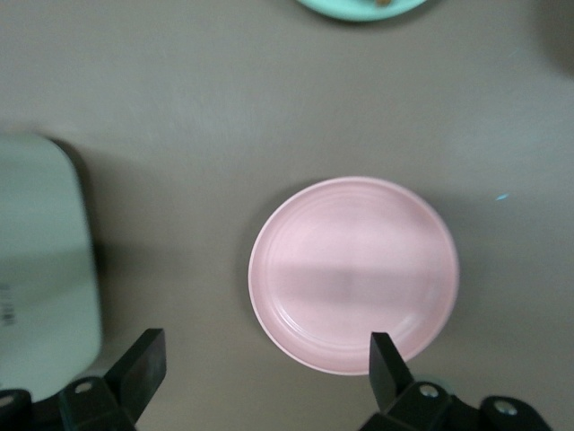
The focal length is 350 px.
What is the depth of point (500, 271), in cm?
35.0
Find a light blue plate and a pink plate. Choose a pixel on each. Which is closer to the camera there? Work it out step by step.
Light blue plate: at (361, 13), depth ≈ 30.2 cm
Pink plate: at (353, 259), depth ≈ 35.2 cm
Depths: 30.2 < 35.2
Closer: light blue plate
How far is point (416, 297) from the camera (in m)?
0.356
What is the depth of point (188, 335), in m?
0.373
